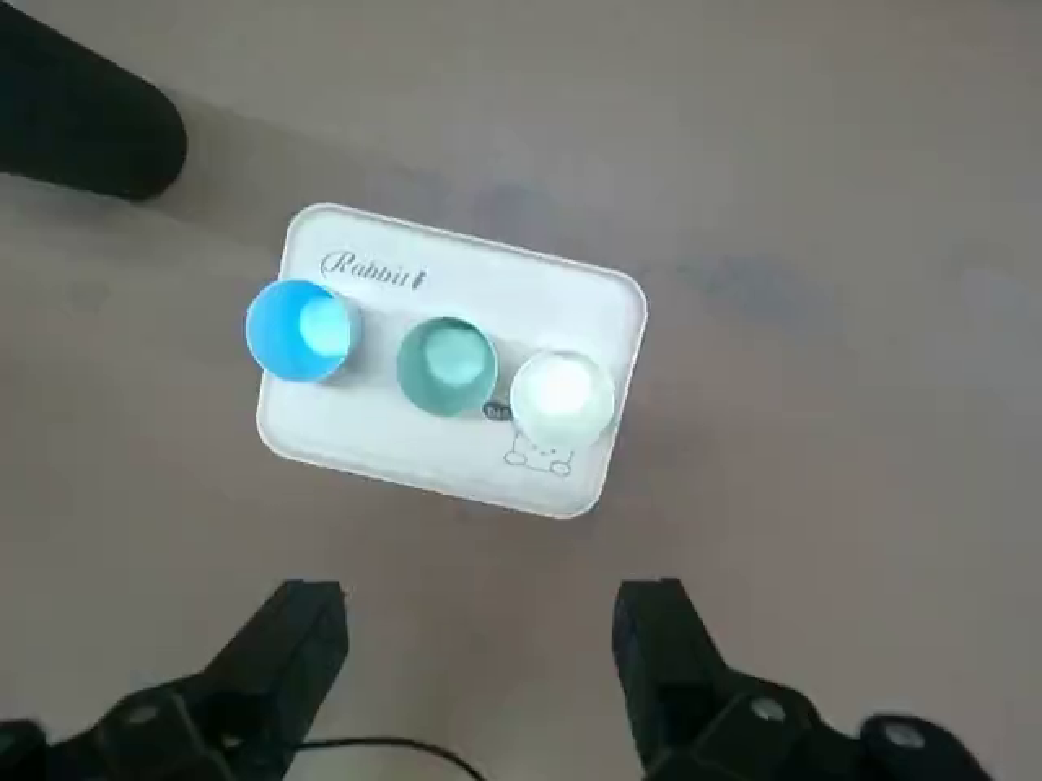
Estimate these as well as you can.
Tell me if the green cup would slide into a 0.04m opening without touching the sides.
No.
I'd like to know the distance between the white tray located at x=533, y=301 and the green cup located at x=446, y=358.
About 0.087m.
What's the z-distance of the green cup from the camera?
About 0.528m.
